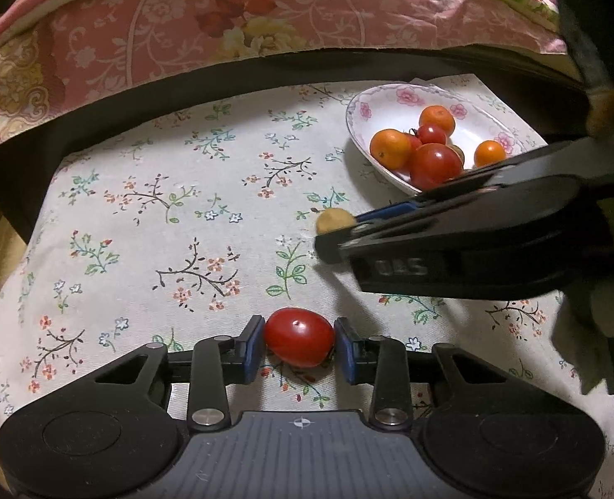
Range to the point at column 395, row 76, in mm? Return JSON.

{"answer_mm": 339}

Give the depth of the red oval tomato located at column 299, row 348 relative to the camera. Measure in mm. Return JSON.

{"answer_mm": 136}

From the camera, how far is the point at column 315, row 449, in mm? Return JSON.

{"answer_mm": 48}

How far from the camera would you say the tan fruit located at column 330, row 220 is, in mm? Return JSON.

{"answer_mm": 188}

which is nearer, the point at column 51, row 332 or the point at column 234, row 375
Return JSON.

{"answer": "point at column 234, row 375"}

